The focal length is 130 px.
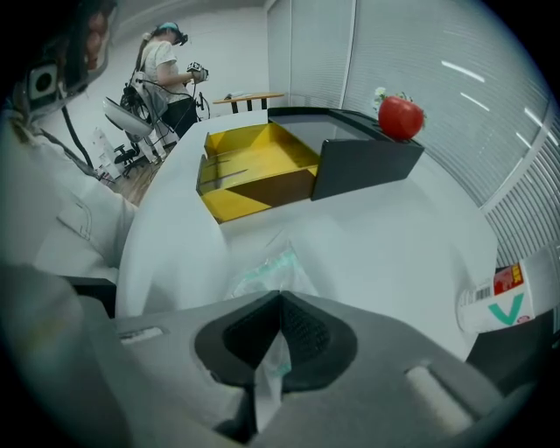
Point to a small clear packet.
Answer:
(267, 267)

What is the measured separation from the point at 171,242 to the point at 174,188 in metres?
0.118

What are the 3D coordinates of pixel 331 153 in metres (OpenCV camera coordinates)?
(0.050, -0.071, 0.118)

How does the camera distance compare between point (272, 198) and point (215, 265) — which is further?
point (272, 198)

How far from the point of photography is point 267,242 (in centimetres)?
13.8

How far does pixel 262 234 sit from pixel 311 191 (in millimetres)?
81

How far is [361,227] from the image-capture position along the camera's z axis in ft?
0.490

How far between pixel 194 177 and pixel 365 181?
288mm

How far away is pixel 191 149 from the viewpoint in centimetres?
28.9

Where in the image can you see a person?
(162,62)

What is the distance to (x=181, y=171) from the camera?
8.83 inches

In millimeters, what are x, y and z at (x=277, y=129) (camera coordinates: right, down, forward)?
(-7, -202, 243)

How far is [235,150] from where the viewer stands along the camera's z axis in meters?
0.249

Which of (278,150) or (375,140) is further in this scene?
(278,150)

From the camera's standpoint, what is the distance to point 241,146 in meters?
0.249

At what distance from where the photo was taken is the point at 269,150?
242 mm

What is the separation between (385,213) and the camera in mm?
162

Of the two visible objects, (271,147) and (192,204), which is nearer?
(192,204)

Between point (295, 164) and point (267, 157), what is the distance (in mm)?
54
